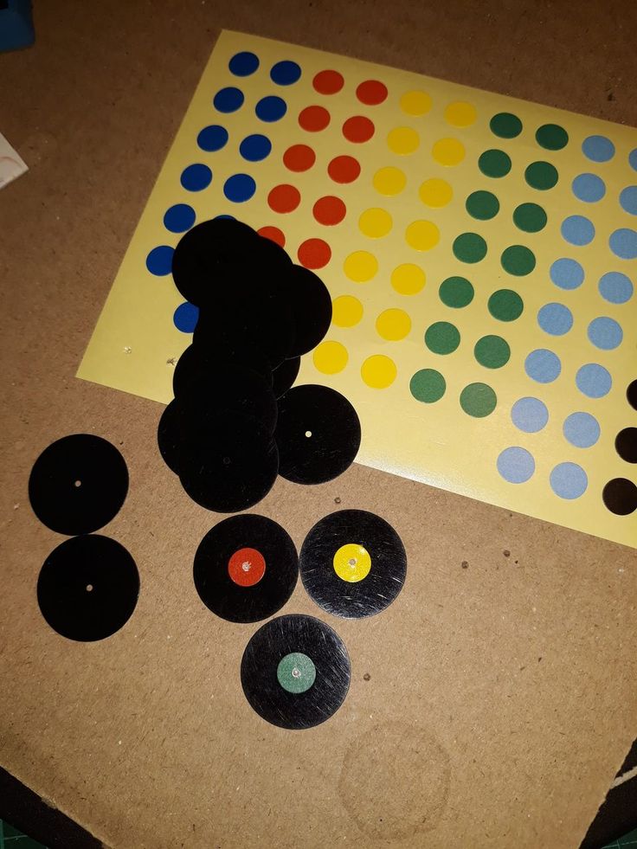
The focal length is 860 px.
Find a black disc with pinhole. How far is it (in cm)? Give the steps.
Pixel: (312, 663)
Edge pixels: (295, 614), (295, 728)
Apparent size = 728 - 614 = 114 px
True size ≈ 2.5 cm
Distance from the camera = focal length × true size / apparent size = 860 × 2.5 / 114 = 18.9 cm
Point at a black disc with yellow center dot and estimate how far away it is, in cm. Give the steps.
Pixel: (353, 563)
Edge pixels: (337, 511), (367, 615)
Apparent size = √((367 - 337)² + (615 - 511)²) = 108 px
True size ≈ 2.5 cm
Distance from the camera = focal length × true size / apparent size = 860 × 2.5 / 108 = 19.9 cm
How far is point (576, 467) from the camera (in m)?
0.197
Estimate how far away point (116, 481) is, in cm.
19.8
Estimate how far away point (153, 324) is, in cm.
20.6
